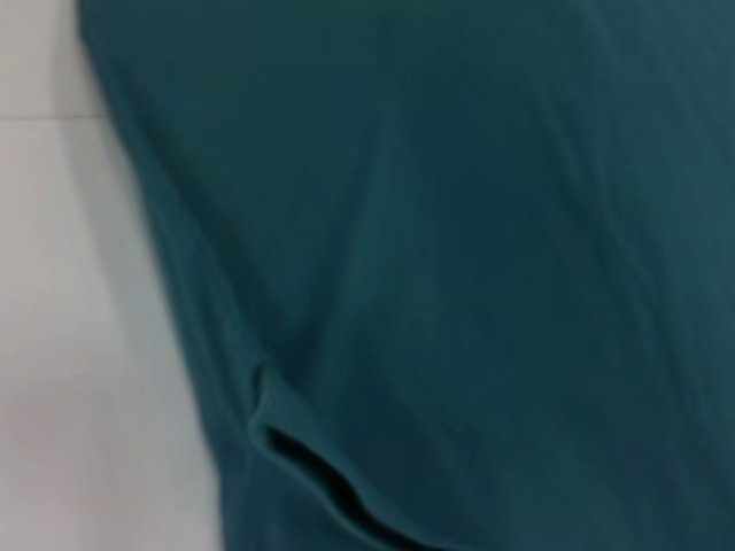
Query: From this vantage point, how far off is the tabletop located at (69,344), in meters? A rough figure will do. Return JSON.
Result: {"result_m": 0.28}
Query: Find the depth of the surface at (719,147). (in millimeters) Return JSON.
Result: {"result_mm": 420}
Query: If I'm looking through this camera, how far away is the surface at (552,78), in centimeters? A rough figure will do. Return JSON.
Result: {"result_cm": 41}
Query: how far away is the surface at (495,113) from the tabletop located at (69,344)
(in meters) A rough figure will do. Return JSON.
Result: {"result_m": 0.25}
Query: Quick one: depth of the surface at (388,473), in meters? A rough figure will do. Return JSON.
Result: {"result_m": 0.28}
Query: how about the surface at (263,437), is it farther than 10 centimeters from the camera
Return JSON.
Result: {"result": true}
